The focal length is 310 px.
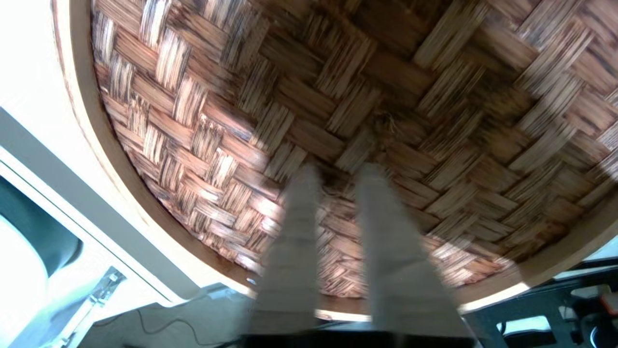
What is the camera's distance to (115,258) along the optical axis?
340 mm

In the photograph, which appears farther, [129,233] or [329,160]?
[129,233]

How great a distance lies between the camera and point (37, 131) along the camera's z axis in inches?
10.66

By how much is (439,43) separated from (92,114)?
0.164 m

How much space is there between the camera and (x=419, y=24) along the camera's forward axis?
0.358 feet

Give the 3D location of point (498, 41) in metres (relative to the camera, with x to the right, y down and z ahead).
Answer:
(0.065, -0.048, 0.110)

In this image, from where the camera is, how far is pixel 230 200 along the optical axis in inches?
6.82

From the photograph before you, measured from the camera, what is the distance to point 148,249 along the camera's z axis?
34.9cm

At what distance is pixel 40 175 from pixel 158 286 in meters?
0.165

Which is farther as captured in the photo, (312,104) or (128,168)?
(128,168)

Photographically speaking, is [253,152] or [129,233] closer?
[253,152]

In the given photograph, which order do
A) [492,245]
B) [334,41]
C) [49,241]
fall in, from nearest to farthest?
1. [334,41]
2. [492,245]
3. [49,241]

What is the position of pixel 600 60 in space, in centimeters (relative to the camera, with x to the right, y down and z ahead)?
(10.5, -4.3, 11.4)

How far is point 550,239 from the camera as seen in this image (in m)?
0.168

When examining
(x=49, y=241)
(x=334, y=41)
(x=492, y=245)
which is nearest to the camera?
(x=334, y=41)

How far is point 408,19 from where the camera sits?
0.109 meters

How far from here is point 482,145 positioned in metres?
0.132

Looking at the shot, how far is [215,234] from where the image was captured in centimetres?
19.9

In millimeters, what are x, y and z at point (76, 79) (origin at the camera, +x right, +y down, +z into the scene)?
(-110, -46, 144)

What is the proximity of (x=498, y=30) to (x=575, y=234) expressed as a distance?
12.0cm

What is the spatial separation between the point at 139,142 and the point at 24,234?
9.83 inches

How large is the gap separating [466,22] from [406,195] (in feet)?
0.247

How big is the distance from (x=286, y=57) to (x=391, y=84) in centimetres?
4.2
